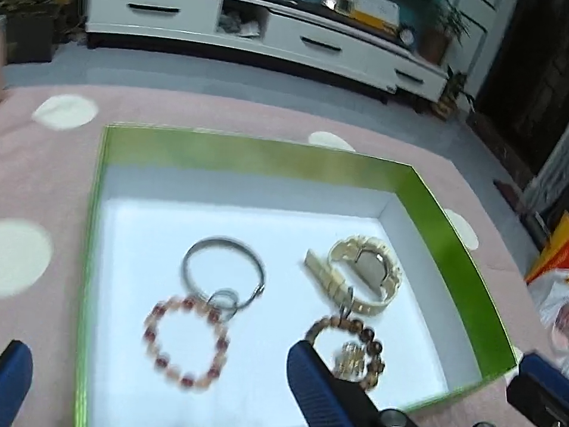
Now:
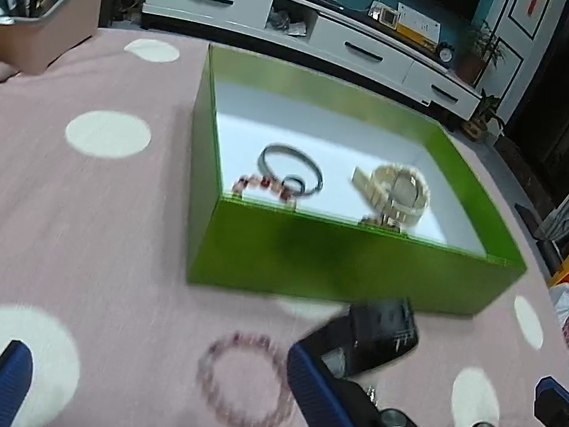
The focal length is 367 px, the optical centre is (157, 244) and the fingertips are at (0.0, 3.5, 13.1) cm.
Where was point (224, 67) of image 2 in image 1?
[129, 148]
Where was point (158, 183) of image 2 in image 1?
[58, 326]
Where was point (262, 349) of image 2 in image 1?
out of view
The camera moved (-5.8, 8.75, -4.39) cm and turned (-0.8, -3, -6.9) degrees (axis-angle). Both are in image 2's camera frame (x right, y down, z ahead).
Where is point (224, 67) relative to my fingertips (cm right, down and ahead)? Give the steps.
Same point in image 1: (129, 148)
Lens distortion: too large to triangulate
Depth by eye ~ 30.2 cm
Right of the camera ~ 6.1 cm
Down from the camera ~ -16.1 cm
Offset = (right, down, depth) - fingertips = (6.1, -16.1, 30.2) - (0.0, 3.5, 13.1) = (6.1, -19.6, 17.1) cm
Between the fingers? no
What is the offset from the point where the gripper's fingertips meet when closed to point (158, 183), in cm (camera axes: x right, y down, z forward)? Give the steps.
Same point in image 1: (58, 326)
Lens distortion: small
Corrected for the turn = (58, 326) rotated by (0.8, 3, 6.9) degrees = (70, 308)
Shift in y = 308 - 183 = 125 px
Pixels from centre = 308 - 244 = 64 px
Depth = (focal length * move down - pixels from centre * move ahead) / shift = (367 * 8.75 - 64 * (-4.39)) / 125 = (3211.25 - (-280.96)) / 125 = 3492.21 / 125 = 27.9 cm
Right of the camera = (x - centre x) * depth / focal length = (158 - 157) * 27.9 / 367 = 0.1 cm
Down from the camera = (y - centre y) * depth / focal length = (183 - 244) * 27.9 / 367 = -4.6 cm
Offset = (right, down, depth) - fingertips = (0.1, -4.6, 27.9) - (0.0, 3.5, 13.1) = (0.1, -8.1, 14.8) cm
Between the fingers? no
